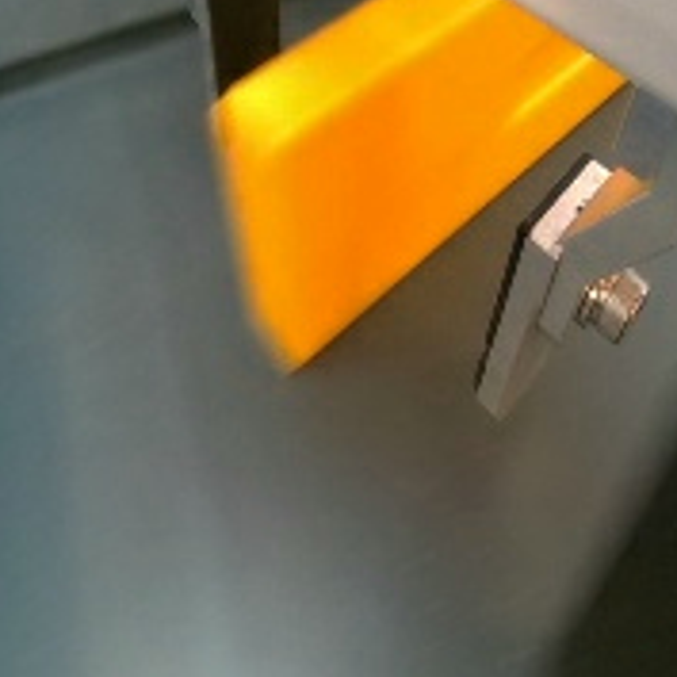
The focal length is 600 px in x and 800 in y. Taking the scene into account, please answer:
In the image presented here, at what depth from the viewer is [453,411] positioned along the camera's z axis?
146 mm

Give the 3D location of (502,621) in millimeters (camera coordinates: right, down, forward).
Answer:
(33, 43, 121)

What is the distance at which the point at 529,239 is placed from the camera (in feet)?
0.35

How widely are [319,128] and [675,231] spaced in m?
0.06

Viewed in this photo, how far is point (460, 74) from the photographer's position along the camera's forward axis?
0.14m

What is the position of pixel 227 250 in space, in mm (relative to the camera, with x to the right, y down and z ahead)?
(-33, -19, 177)

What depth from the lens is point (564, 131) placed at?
0.19 m

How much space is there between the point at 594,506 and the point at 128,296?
0.13m

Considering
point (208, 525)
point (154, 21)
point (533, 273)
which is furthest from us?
point (154, 21)

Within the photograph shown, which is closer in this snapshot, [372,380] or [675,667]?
[675,667]

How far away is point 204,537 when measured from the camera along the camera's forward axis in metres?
0.13

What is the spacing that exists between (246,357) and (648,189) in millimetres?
99

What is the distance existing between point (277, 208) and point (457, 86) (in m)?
0.05

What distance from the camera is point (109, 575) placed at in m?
0.13

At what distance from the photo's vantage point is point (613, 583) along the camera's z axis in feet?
0.41

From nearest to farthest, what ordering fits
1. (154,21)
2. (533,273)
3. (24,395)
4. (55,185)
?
(533,273)
(24,395)
(55,185)
(154,21)

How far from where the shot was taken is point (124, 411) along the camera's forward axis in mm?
150

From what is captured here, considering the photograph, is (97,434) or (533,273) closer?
(533,273)

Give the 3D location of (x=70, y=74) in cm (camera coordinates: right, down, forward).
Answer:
(-10.3, -7.6, 22.8)

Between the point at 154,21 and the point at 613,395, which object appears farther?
the point at 154,21

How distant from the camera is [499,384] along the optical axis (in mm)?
128

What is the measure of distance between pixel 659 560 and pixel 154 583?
0.351 ft

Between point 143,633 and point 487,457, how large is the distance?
0.266ft
